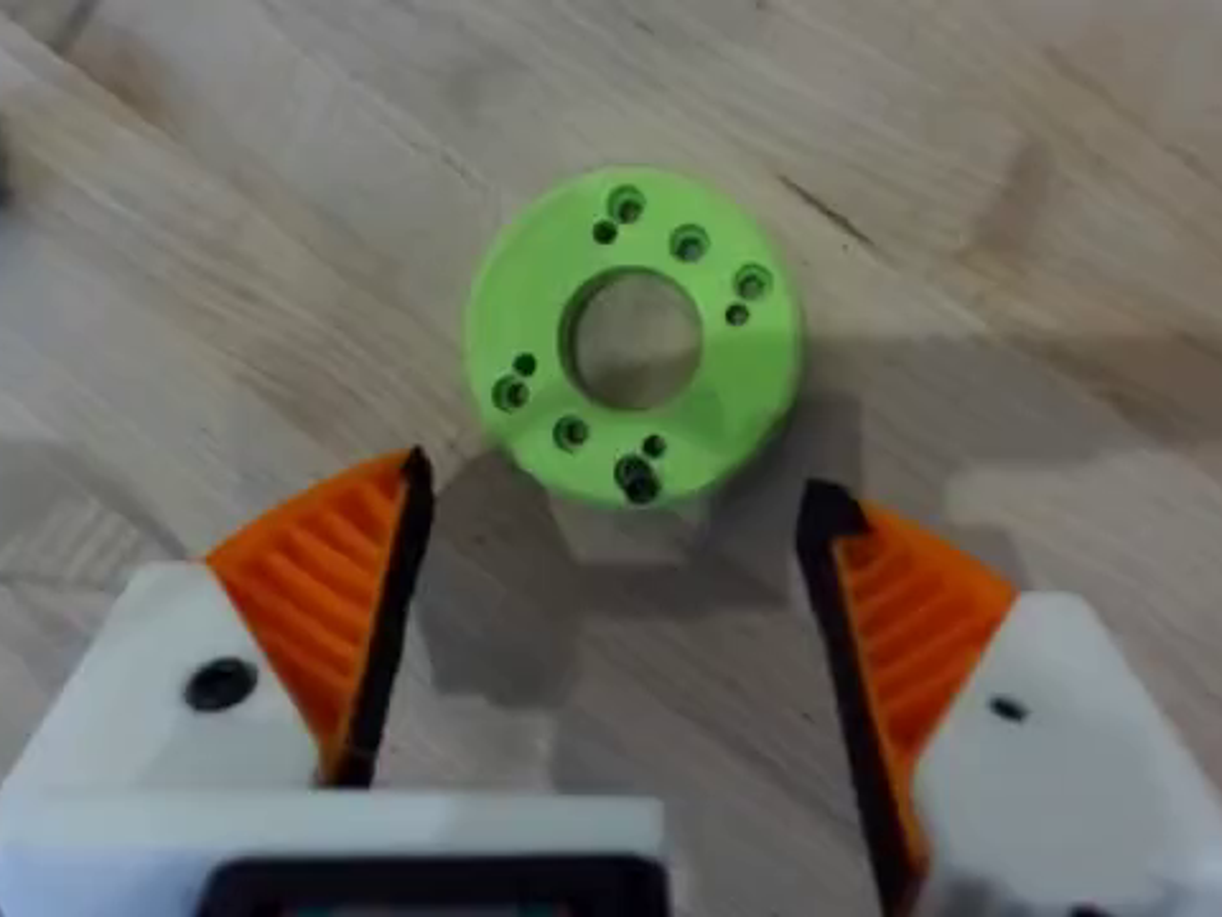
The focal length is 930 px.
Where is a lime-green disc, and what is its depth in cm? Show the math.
Position in the image: (630, 220)
Endpoints: (522, 218), (745, 462)
Size in pixels = sqrt((745 - 522)^2 + (462 - 218)^2) = 331 px
Real size ≈ 8.5 cm
Depth = focal length * real size / size in pixels = 930 * 8.5 / 331 = 23.9 cm
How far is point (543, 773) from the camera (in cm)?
26.6
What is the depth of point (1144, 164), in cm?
24.2
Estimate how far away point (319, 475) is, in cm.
27.0
